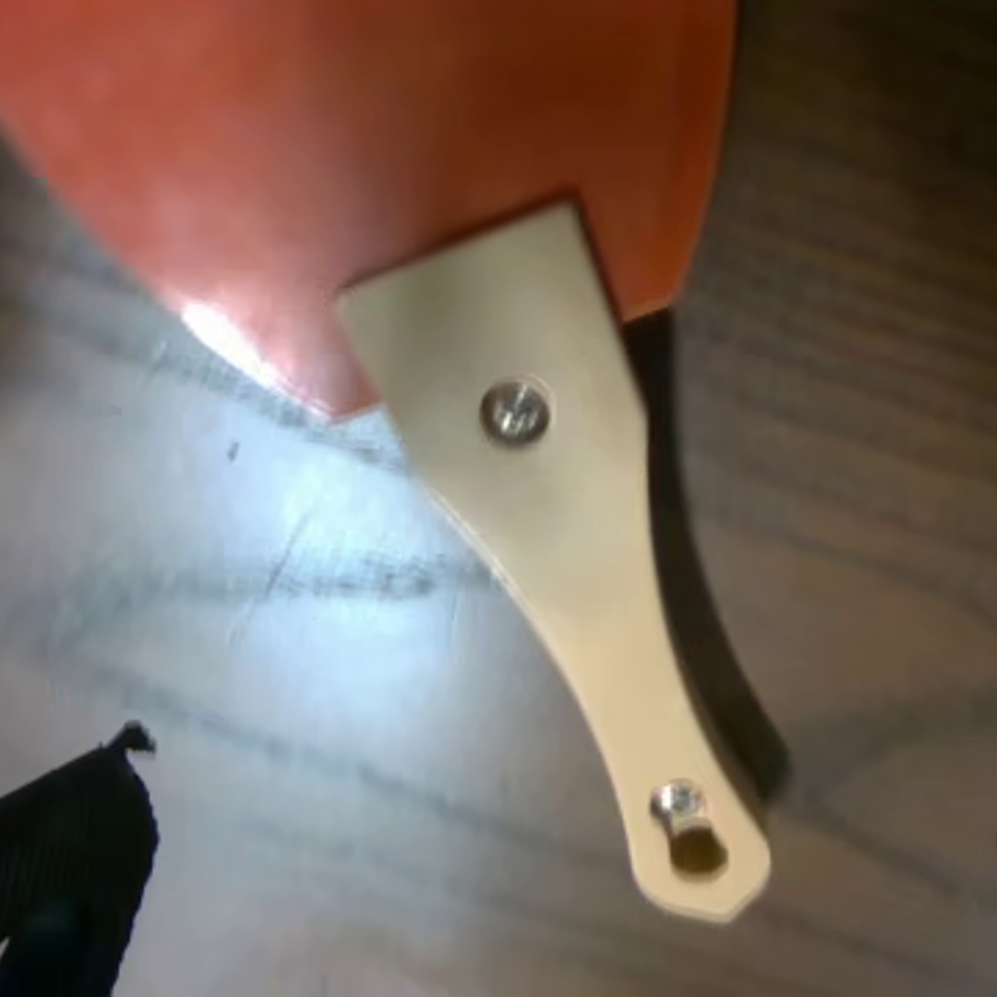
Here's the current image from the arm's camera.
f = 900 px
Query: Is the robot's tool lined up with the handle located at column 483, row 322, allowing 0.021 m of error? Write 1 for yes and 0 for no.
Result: 0
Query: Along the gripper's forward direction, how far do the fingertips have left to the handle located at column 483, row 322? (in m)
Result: Around 0.046 m
